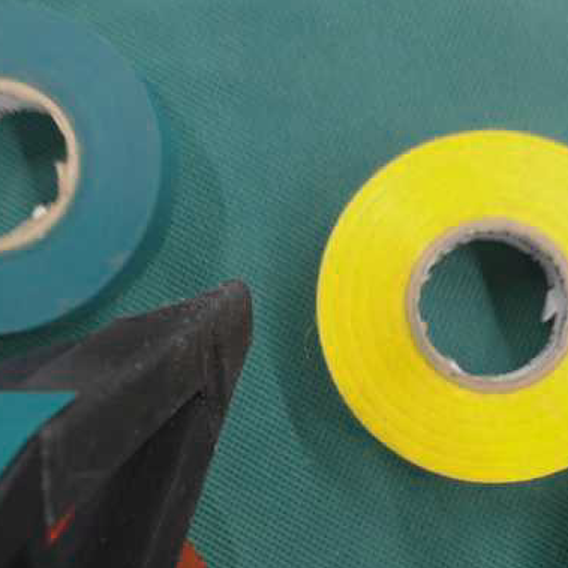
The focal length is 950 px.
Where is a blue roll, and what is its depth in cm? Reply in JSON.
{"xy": [2, 57], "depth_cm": 20.2}
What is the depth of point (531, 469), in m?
0.190
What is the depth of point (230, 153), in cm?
21.6
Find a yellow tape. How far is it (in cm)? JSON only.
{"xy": [516, 188], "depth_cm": 19.5}
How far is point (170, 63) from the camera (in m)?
0.218
